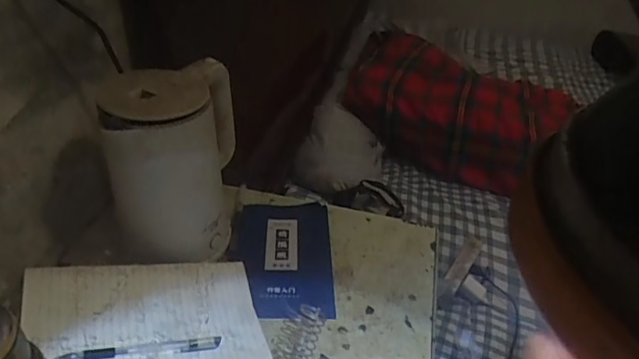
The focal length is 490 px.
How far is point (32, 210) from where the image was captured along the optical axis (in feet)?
1.929

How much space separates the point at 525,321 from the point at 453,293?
166mm

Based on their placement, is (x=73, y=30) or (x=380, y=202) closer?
(x=73, y=30)

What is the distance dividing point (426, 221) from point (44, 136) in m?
0.896

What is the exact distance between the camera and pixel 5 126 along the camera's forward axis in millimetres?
532

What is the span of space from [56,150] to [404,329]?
490 millimetres

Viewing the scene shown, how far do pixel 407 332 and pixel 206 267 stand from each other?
10.39 inches

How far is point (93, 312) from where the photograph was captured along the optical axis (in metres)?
0.529

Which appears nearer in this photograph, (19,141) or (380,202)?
(19,141)

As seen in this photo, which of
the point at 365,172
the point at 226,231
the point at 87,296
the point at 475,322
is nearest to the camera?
the point at 87,296

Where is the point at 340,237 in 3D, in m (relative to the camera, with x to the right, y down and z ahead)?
(0.032, 0.086, 0.724)

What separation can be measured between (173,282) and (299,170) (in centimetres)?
64.9

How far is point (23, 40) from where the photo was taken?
0.526 metres

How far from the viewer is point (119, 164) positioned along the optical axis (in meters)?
0.561

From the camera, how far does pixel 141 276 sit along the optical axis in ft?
1.899

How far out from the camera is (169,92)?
55.8 cm

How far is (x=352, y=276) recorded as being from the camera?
2.154ft

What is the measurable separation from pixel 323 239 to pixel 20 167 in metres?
0.397

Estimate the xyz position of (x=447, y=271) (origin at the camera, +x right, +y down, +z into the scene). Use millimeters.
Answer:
(279, 202, 1067)

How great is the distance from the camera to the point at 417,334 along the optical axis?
1.963 ft

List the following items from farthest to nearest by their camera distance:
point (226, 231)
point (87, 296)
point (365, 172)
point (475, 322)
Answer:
point (365, 172) > point (475, 322) > point (226, 231) > point (87, 296)

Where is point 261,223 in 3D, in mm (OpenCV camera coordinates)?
(-87, 66, 727)

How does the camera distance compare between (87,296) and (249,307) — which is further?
(249,307)
